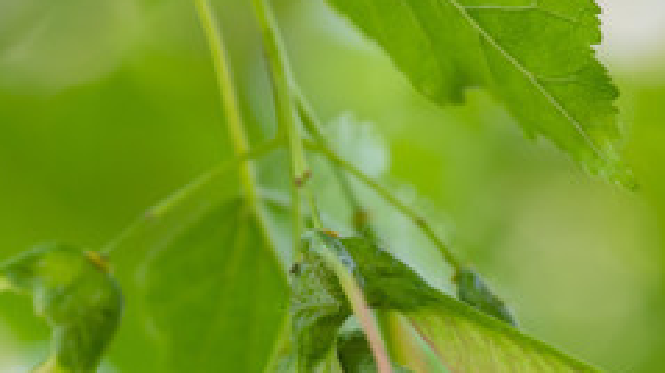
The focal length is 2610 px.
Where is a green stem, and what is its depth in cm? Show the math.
Position in the image: (187, 193)
Edge pixels: (101, 249), (276, 140)
Size in pixels = √((276 - 101)² + (249 - 140)²) = 206 px
True size ≈ 1.9 cm
Distance = focal length × true size / size in pixels = 2610 × 1.9 / 206 = 24.1 cm
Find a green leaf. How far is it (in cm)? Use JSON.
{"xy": [215, 313], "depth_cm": 26.3}
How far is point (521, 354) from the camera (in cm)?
19.8
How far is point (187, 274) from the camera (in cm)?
26.6
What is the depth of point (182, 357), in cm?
26.2
